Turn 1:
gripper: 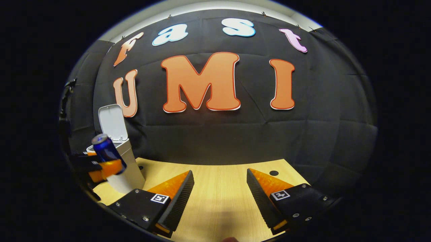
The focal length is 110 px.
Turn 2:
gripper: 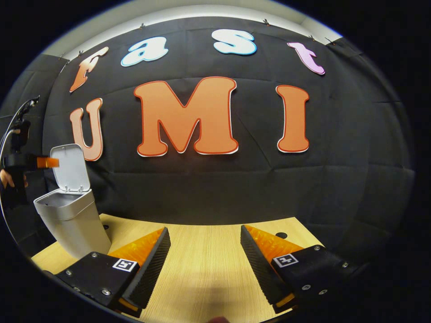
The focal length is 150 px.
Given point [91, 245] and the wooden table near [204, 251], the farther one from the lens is the wooden table near [204, 251].
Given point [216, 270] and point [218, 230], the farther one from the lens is point [218, 230].
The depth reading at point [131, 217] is 586 mm.
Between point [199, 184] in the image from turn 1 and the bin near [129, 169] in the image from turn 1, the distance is 363 mm.
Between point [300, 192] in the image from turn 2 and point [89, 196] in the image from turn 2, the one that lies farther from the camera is point [300, 192] in the image from turn 2.
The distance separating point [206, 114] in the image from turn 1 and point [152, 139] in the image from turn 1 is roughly 370 mm.
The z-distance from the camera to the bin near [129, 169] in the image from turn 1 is 313 mm.
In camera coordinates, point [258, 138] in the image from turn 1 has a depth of 552 mm.
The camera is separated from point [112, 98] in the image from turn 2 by 427 mm.
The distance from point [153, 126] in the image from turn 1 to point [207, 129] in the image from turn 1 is 308 mm.
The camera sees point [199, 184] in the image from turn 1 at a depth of 483 mm.
